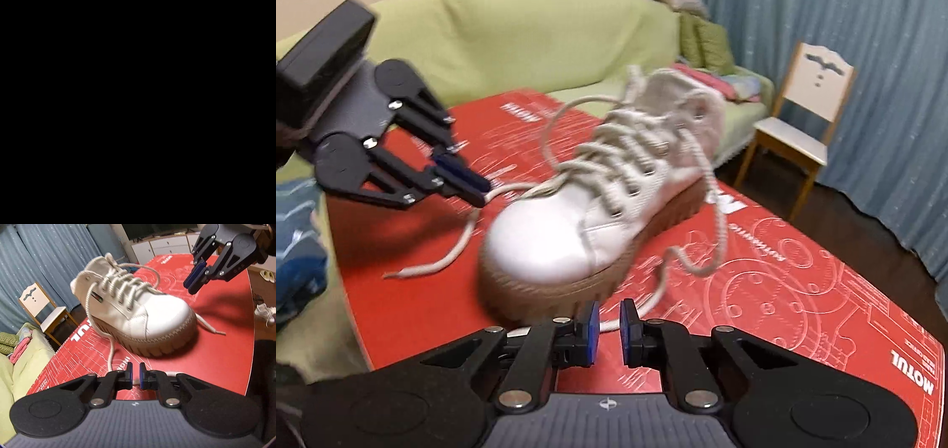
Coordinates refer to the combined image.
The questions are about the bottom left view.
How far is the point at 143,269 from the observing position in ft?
1.484

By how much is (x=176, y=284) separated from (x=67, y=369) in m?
0.336

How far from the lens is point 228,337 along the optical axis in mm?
164

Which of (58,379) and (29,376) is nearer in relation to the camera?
(58,379)

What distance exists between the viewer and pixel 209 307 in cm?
21.8

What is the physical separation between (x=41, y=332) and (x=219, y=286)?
7.031 feet

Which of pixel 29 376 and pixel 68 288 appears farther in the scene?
pixel 68 288

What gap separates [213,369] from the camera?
146 mm

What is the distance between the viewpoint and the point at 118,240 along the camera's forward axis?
6.775 feet

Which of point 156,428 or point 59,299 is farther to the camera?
point 59,299

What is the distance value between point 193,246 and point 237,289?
166.2 cm

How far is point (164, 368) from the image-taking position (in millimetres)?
177

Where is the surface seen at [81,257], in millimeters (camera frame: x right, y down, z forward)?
(-1067, -1515, 2056)

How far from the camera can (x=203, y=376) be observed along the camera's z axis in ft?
0.479

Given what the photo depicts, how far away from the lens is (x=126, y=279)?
198 mm

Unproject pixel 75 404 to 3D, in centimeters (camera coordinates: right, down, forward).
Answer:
(-3.0, 3.5, 5.2)

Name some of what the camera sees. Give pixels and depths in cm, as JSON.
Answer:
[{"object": "red mat", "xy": [215, 362], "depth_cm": 15.1}]

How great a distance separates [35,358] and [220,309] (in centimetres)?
131.9
